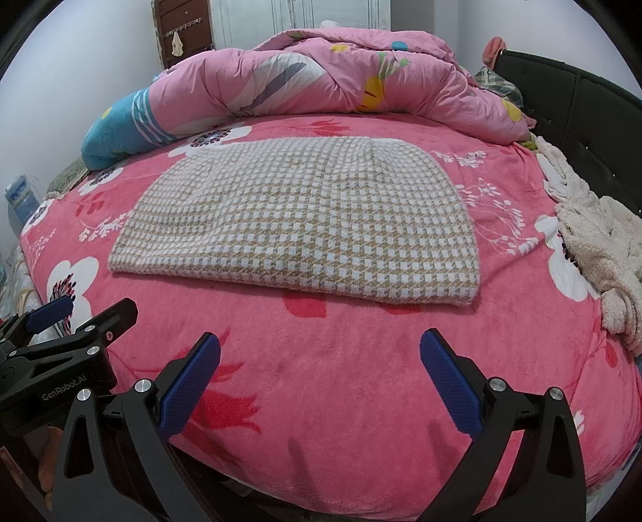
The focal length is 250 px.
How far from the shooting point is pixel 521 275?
0.750 feet

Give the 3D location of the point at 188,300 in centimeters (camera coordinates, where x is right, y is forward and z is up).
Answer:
(-13.8, 23.5, -3.5)

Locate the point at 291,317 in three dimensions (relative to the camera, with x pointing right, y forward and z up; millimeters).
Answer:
(-25, 221, -46)

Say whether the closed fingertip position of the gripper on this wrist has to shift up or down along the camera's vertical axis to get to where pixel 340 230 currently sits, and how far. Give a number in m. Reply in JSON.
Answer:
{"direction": "up", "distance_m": 0.072}

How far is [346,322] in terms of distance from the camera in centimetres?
21.5

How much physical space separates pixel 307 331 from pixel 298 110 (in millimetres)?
656

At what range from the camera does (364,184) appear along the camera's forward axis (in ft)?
0.906

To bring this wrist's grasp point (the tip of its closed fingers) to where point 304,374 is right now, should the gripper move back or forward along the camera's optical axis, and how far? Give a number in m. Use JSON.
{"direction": "forward", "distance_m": 0.056}

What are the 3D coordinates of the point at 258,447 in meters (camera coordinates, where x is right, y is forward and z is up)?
(-0.046, 0.147, -0.136)

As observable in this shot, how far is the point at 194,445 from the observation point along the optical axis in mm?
143

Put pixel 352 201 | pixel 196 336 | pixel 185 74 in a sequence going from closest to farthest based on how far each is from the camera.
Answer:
1. pixel 196 336
2. pixel 352 201
3. pixel 185 74

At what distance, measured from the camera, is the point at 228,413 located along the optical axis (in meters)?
0.164

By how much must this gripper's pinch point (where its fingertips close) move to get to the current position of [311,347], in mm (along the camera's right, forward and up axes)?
(-7, 71, -31)

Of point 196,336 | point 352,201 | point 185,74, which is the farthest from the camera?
point 185,74

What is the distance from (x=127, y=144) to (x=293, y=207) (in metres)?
0.762

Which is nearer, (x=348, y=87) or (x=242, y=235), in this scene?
(x=242, y=235)

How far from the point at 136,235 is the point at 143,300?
0.109 metres

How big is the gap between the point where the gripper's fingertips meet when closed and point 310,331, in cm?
8.4

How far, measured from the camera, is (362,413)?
162mm

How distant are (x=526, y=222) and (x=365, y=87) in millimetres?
530

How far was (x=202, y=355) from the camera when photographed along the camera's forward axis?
0.292 ft

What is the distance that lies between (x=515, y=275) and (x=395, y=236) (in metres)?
0.166

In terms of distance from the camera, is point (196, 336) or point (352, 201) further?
point (352, 201)

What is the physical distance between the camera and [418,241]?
0.236 m

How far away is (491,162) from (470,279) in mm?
406

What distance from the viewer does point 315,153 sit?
311 millimetres
